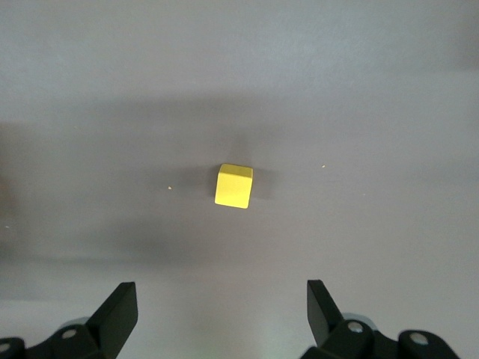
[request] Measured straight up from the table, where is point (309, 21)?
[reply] Roughly 0mm
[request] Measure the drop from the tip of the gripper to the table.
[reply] Roughly 300mm
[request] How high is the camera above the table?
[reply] Roughly 432mm
